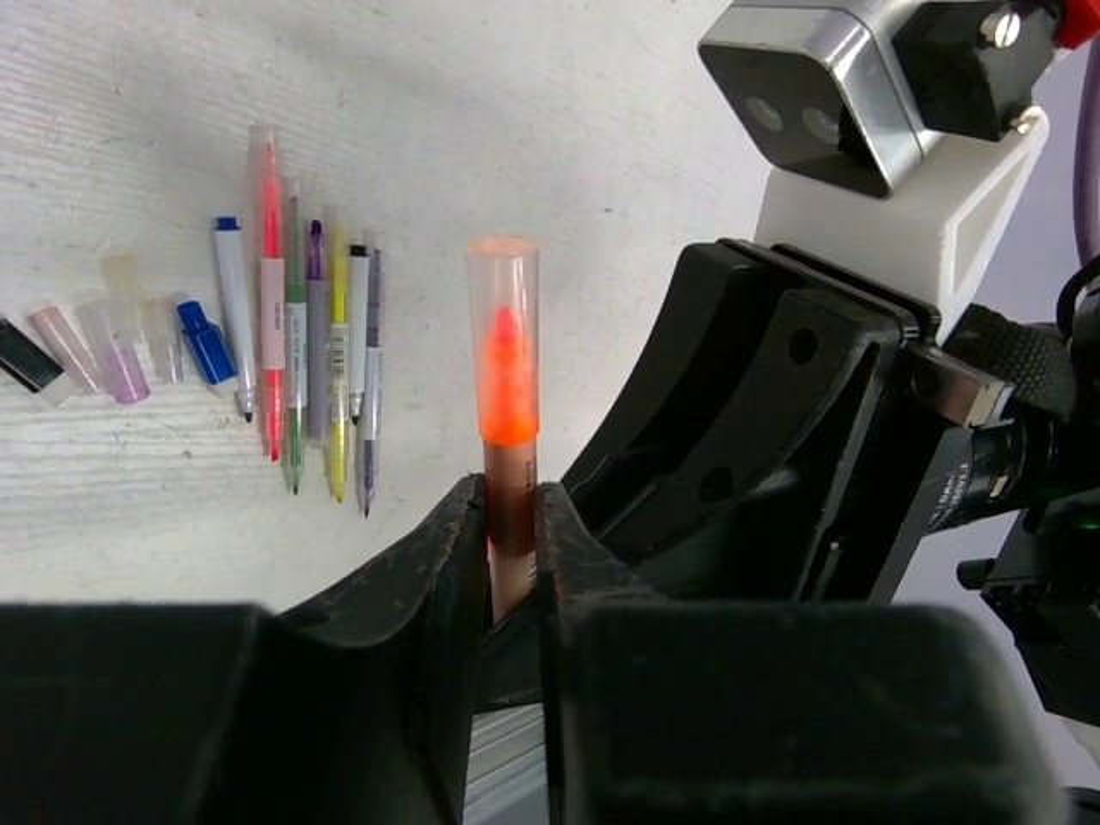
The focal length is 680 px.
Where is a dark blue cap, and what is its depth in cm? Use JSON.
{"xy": [203, 336], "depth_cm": 26.8}
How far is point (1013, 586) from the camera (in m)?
0.203
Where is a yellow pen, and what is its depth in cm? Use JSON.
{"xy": [337, 334], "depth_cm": 31.5}
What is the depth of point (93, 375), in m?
0.251
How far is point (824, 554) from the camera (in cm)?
15.1
